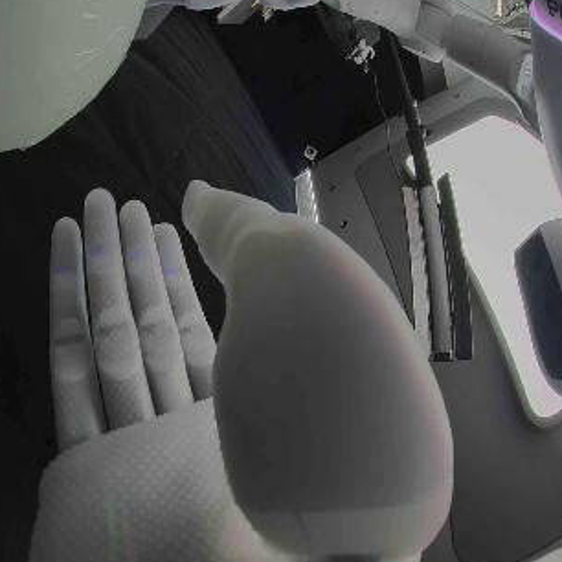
Prompt: I want to know how far the spot at [401, 237] is from the camera.
Response: 1.75 meters

Prompt: Find the distance between the spot at [434, 123] and the camera.
Response: 2.04 meters

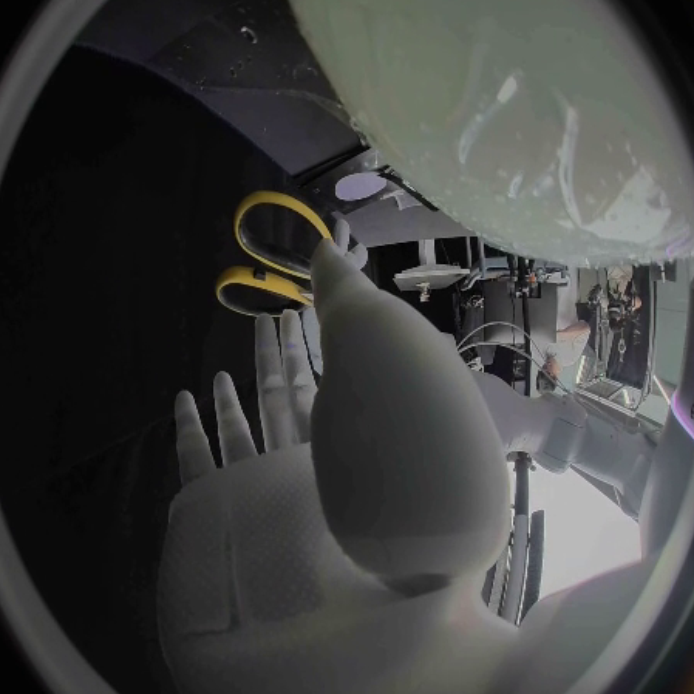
Prompt: I want to know how far the spot at [251, 393] is from the camera.
Response: 0.61 meters

Prompt: Find the distance between the spot at [161, 447] and the camera.
Response: 0.32 meters

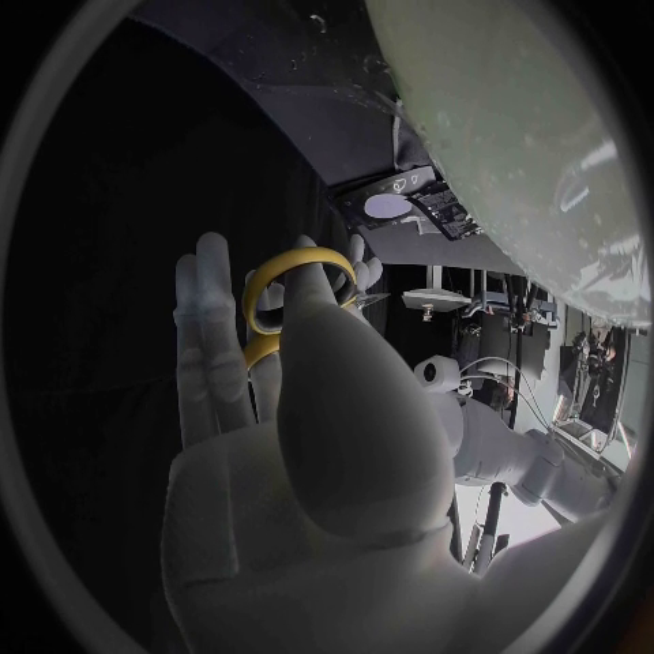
Prompt: I want to know how far the spot at [324, 119] is from the camera.
Response: 0.15 meters

Prompt: Find the distance between the spot at [433, 337] and the camera.
Response: 2.35 meters

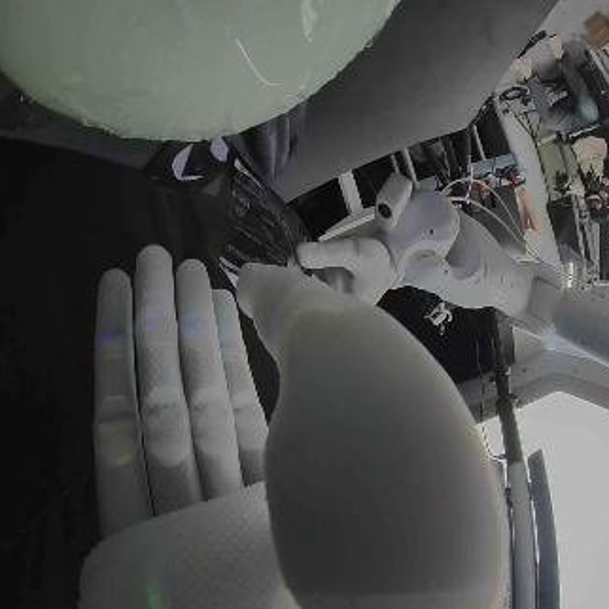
Prompt: I want to know how far the spot at [437, 311] is from the camera.
Response: 2.07 meters

Prompt: Find the distance between the spot at [207, 116] and the camera.
Response: 0.07 meters

